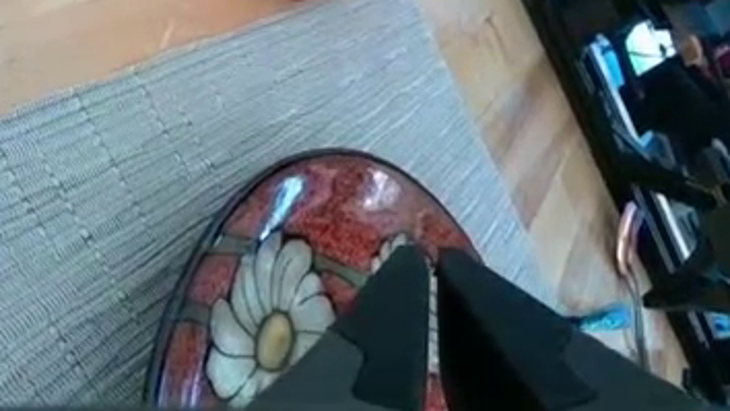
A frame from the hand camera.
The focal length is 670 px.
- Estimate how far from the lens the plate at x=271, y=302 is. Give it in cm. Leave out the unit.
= 23.8
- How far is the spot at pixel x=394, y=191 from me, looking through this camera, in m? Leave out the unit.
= 0.296
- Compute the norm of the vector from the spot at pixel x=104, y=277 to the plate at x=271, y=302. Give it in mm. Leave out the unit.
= 61
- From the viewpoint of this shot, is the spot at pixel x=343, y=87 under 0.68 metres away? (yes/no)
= Yes.
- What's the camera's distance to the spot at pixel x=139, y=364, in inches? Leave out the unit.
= 7.9
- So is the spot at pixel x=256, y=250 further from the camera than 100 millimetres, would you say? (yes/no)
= Yes.
